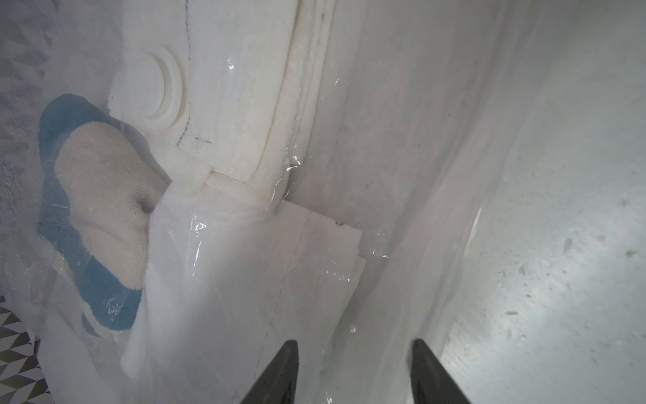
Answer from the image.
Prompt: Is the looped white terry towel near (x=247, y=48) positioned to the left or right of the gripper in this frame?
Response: Left

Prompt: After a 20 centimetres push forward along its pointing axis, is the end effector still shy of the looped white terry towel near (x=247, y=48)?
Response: No

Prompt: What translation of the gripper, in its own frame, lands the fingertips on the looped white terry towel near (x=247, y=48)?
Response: Left: 4.9 centimetres, up: 10.7 centimetres and forward: 8.4 centimetres

